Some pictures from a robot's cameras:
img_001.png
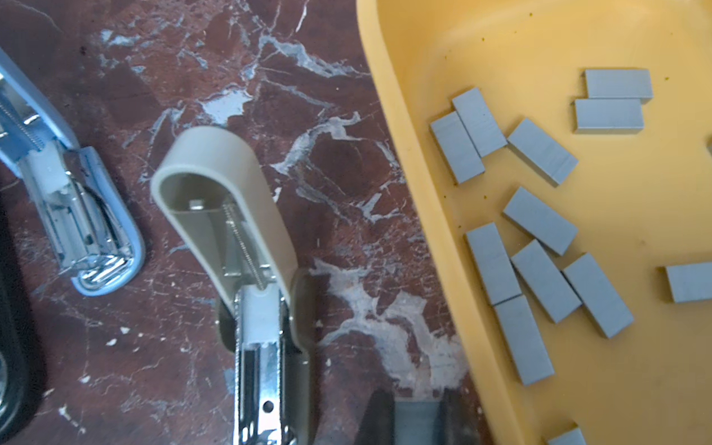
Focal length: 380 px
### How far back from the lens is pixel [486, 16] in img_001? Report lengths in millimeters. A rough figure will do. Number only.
159

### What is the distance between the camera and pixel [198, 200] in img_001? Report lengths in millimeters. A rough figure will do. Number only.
106

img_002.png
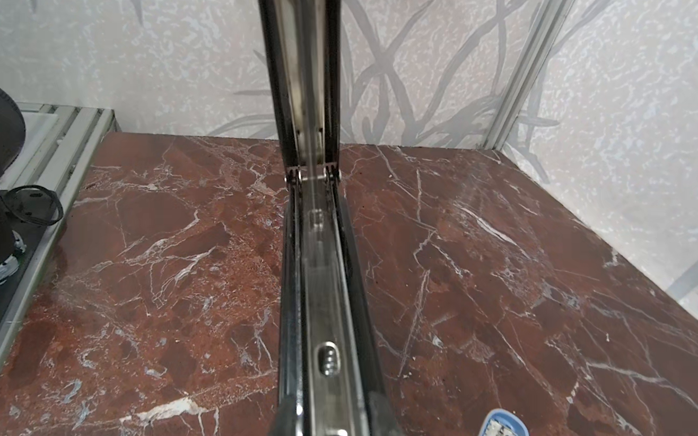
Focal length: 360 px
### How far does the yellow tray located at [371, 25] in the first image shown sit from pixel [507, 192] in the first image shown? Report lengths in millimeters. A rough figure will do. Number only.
84

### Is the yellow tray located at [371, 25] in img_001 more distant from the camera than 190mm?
no

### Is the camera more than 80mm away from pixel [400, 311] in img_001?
yes

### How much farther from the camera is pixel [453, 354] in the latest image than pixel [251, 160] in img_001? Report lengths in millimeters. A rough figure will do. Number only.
235

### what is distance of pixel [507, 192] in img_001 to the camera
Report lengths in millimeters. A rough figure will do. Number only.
147

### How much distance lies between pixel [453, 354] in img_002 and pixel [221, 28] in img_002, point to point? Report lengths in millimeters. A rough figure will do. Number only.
514

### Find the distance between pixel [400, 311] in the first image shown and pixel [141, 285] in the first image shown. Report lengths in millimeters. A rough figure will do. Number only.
105

